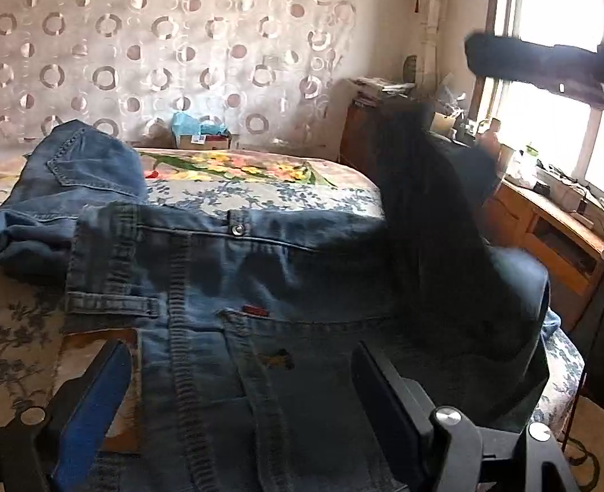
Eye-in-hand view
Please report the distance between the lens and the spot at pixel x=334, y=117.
2.27 meters
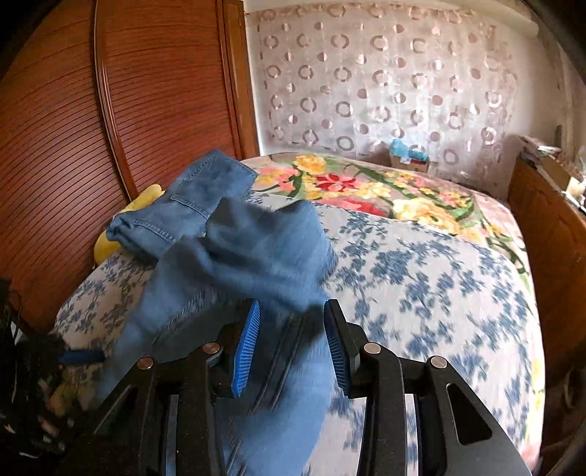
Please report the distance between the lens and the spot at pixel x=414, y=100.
1.33 meters
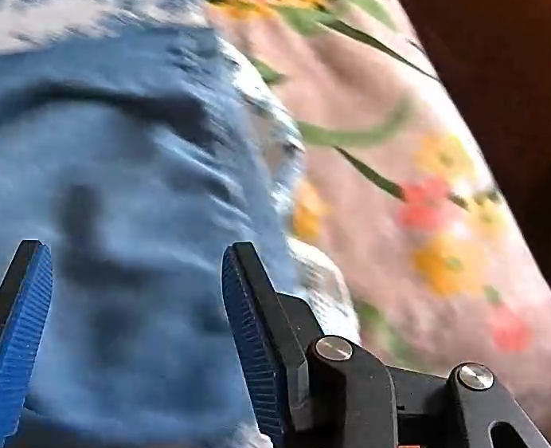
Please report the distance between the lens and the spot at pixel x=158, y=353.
0.16 meters
